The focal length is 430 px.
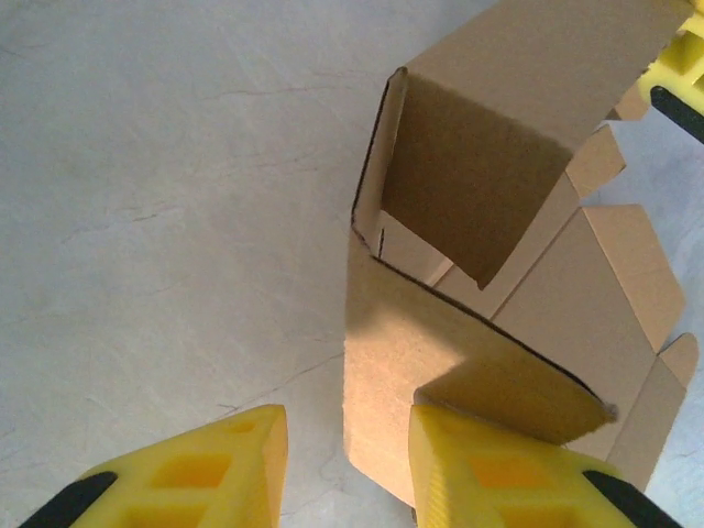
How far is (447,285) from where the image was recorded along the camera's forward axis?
0.753ft

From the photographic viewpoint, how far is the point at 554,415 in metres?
0.069

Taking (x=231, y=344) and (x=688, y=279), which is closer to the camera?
(x=231, y=344)

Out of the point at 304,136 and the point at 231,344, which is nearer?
the point at 231,344

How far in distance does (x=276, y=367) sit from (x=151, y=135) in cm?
10.3

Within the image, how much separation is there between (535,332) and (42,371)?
0.832 ft

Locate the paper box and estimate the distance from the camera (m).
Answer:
(483,165), 0.085 m

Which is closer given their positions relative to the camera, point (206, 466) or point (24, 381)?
point (206, 466)

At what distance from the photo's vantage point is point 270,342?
0.582 ft

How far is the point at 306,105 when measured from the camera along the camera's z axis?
7.71 inches

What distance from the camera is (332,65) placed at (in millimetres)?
205

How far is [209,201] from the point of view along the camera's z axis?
170mm

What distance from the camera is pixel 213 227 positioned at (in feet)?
0.559

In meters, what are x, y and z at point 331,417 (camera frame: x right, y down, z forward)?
(-0.006, 0.066, 0.189)

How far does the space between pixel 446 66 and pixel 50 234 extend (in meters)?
0.134

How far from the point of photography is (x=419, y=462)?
83 mm

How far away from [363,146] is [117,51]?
10.9 cm

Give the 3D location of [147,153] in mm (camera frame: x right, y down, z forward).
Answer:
(-74, -42, 160)
